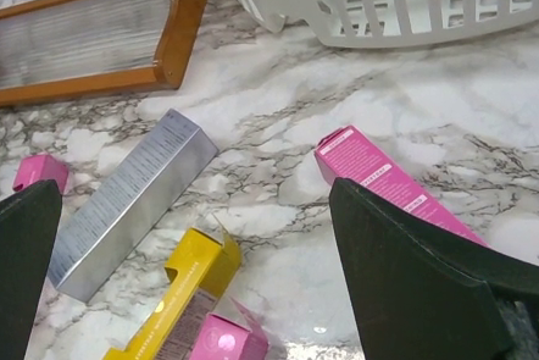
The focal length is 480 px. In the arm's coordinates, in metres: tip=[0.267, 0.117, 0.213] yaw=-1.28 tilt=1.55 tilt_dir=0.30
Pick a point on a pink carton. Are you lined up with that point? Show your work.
Pink carton: at (228, 352)
Going straight down, the gripper lands at: (341, 346)
Error right in the picture ~ -0.060 m
Error up in the picture ~ -0.005 m
Picture right, in the arm's axes = (cos(yaw), sin(yaw)) = (cos(-1.28), sin(-1.28)) = (0.287, -0.958)
Picture up, in the arm's axes = (-sin(yaw), cos(yaw)) = (0.958, 0.287)
Move = error right * picture right + error up * picture up = -0.060 * (0.287, -0.958) + (-0.005) * (0.958, 0.287) = (-0.022, 0.056) m
New position = tip + move = (0.267, 0.117) + (-0.022, 0.056) = (0.245, 0.173) m
Distance to move = sqrt((-0.022)**2 + 0.056**2) = 0.060 m
Lined up (within 0.02 m)? 0.060 >= 0.02, so no
